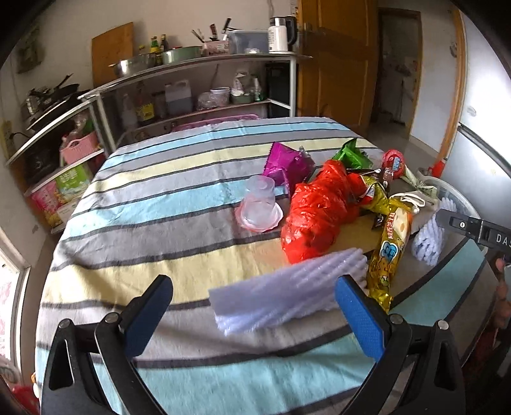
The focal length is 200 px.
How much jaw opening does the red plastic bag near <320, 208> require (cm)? 4.6
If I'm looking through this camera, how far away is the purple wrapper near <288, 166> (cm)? 19.9
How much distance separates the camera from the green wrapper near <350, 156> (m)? 0.206
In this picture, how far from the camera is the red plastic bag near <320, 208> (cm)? 13.7
